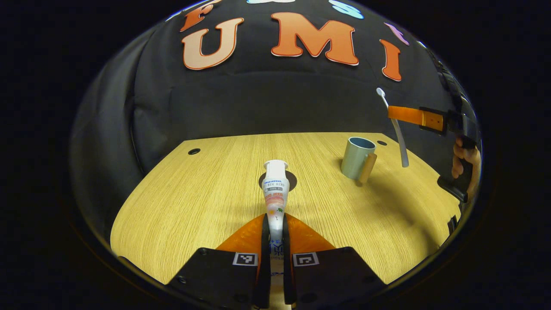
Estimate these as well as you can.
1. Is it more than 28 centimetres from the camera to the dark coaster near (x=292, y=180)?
yep
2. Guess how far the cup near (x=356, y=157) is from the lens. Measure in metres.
0.318
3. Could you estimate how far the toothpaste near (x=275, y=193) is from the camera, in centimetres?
13.7
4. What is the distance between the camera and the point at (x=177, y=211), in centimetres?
23.8
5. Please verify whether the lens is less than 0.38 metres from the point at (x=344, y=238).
yep
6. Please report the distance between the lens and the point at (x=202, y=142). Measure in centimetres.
58.4
